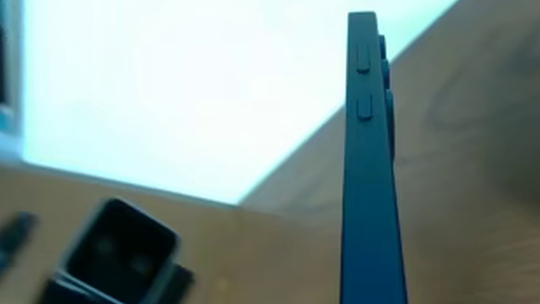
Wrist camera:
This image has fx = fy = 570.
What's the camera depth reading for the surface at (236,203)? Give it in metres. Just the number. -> 1.036
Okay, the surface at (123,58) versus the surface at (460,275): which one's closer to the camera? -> surface at (460,275)
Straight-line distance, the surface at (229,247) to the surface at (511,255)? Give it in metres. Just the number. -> 0.708
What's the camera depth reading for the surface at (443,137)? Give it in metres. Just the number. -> 0.471
